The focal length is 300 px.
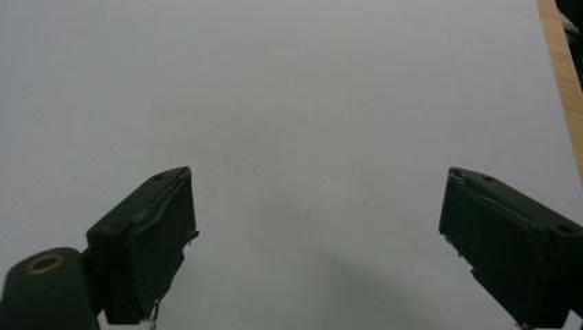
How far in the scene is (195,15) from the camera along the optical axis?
0.738 ft

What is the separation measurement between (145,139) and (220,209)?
0.195ft

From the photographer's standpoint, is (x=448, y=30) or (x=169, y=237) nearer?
(x=169, y=237)

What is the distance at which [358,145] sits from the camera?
17.2 cm

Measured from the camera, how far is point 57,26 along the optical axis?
8.01 inches

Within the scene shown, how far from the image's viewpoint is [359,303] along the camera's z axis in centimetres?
12.7

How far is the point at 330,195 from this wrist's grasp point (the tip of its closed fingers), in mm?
44

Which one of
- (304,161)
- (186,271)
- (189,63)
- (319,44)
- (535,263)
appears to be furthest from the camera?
(319,44)

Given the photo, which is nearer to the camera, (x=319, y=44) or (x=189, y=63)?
(x=189, y=63)

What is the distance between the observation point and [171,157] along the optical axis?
156 millimetres

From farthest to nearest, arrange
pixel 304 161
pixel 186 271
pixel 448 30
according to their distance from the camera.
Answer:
pixel 448 30 > pixel 304 161 > pixel 186 271

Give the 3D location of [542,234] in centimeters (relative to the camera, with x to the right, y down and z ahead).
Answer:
(5.1, 1.4, 6.0)

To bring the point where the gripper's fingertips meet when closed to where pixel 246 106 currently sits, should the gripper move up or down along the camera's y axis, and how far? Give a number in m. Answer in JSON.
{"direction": "up", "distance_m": 0.041}

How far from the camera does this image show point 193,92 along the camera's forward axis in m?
0.181

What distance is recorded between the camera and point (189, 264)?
12.8 cm

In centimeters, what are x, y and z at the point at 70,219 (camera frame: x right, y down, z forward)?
(-9.9, 2.5, 13.4)

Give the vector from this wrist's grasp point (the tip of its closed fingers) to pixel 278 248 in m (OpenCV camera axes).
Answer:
(-0.015, 0.032, 0.024)

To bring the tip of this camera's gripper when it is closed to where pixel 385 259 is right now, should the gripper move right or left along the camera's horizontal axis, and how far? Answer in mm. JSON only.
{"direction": "right", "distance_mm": 35}

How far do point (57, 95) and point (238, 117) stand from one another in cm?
10.5

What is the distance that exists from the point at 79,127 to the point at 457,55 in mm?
259

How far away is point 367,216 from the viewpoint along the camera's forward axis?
149 mm

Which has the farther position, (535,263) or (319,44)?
(319,44)

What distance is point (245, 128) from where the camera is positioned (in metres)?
0.171

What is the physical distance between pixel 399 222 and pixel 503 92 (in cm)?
13.9

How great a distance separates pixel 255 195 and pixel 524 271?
10.9cm

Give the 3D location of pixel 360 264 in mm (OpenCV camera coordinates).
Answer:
(32, 46, 136)

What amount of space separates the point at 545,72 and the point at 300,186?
0.220m
